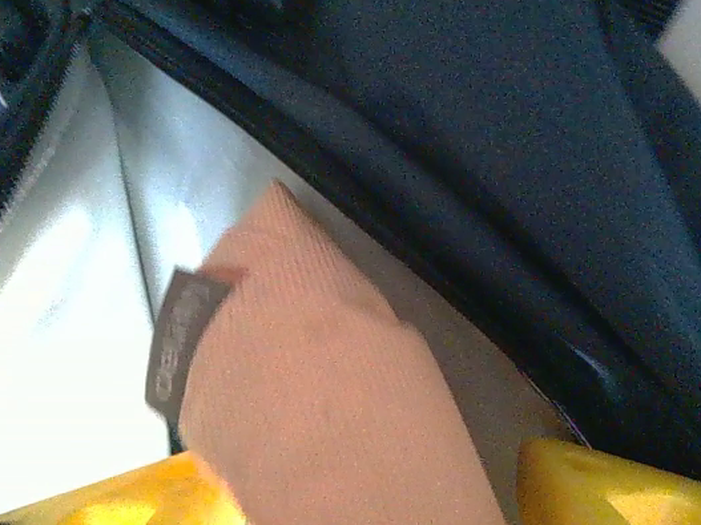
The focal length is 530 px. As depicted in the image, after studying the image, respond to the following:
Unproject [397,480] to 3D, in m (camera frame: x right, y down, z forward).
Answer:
(0.006, 0.029, 0.070)

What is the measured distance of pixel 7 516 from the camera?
0.222ft

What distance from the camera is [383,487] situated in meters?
0.070

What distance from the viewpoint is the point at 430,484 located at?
70 millimetres

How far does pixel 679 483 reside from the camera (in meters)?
0.069

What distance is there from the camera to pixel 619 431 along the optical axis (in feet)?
0.286

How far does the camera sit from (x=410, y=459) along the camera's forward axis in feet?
0.234

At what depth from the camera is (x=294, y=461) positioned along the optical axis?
7.5 centimetres

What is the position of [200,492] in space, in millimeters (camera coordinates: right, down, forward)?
(-21, 33, 74)

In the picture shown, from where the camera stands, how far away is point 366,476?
7.1 centimetres

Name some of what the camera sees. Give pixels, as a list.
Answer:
- case [329,416]

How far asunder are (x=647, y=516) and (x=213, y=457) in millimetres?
62
